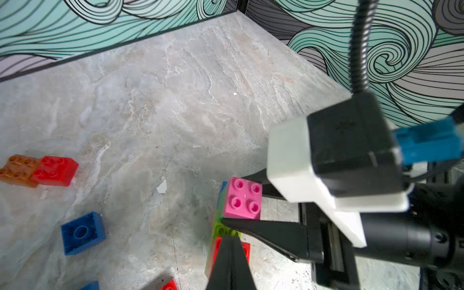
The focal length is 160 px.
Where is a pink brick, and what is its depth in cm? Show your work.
Location: (243, 195)
Edges: (225, 196), (261, 200)
Apparent span = √((261 − 225)² + (200 − 196)²) = 36 px
Real span ≈ 3.5 cm
Distance = focal length × real span ÷ apparent span = 160 × 3.5 ÷ 36 = 15.6 cm
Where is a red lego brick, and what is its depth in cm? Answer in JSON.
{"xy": [55, 171], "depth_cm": 20.8}
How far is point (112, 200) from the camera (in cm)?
22.7
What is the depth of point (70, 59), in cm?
33.6
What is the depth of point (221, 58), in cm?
42.7
